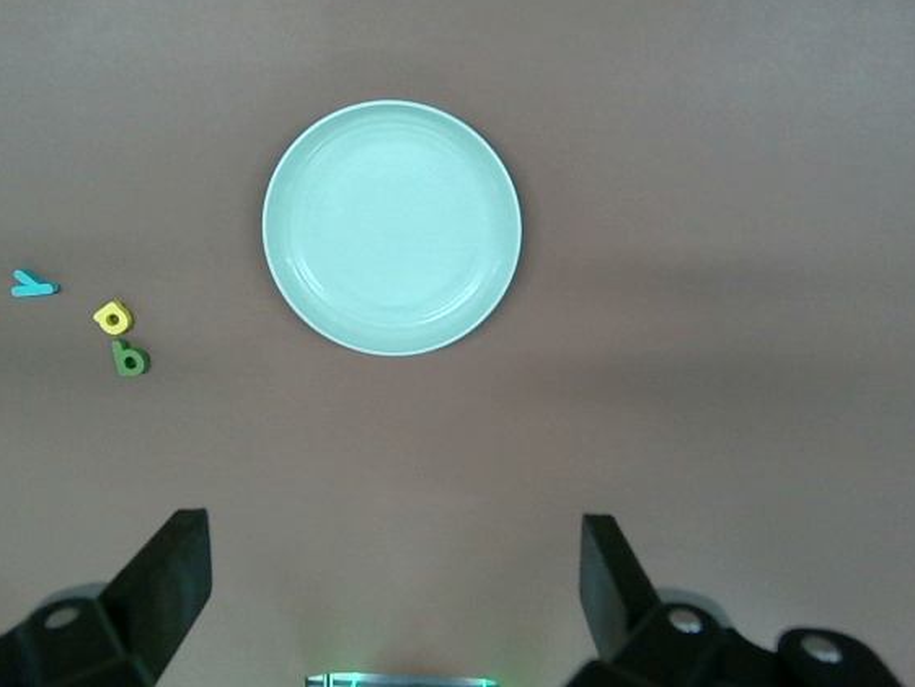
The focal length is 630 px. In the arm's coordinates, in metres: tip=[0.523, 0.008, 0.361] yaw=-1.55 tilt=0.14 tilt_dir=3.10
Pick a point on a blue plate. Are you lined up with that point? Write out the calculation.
Blue plate: pixel (393, 221)
Where the gripper would land: (428, 260)
Error right in the image ≈ -0.026 m
Error up in the image ≈ 0.033 m
Image right, in the arm's axes = (cos(yaw), sin(yaw)) = (cos(-1.55), sin(-1.55)) = (0.021, -1.000)
Image up, in the arm's axes = (-sin(yaw), cos(yaw)) = (1.000, 0.021)
Move = error right × image right + error up × image up = -0.026 × (0.021, -1.000) + 0.033 × (1.000, 0.021) = (0.032, 0.027) m
Goal = tip + move = (0.523, 0.008) + (0.032, 0.027) = (0.555, 0.035) m
Distance to move = √(0.032² + 0.027²) = 0.042 m
Lined up (within 0.02 m)? 0.042 ≥ 0.02, so no
